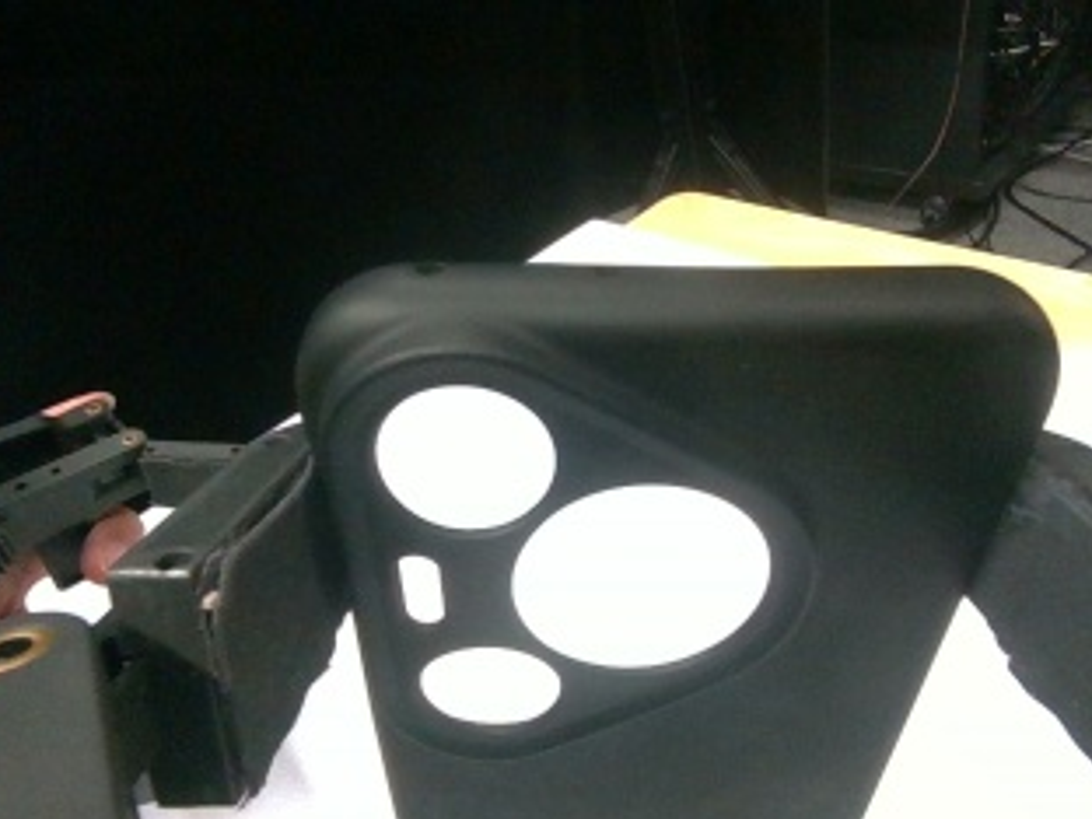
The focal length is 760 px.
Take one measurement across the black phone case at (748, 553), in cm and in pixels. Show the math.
True size: about 7.2 cm
Endpoints: (341, 553), (981, 553)
Size in pixels = 981 - 341 = 640 px
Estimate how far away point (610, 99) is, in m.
1.456
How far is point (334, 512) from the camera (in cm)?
8.2
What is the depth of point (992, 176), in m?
1.527
